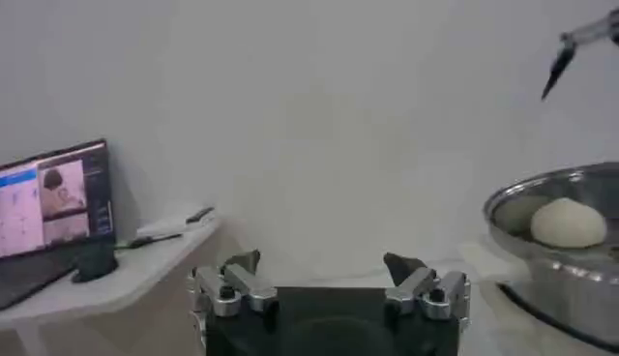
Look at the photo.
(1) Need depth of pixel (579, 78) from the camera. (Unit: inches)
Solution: 24
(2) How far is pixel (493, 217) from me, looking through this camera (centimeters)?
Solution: 40
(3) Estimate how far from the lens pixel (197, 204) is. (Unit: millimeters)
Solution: 806
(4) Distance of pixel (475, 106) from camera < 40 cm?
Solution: no
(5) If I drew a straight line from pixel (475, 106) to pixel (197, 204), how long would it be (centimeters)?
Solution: 68
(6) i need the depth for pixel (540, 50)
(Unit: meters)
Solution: 0.61
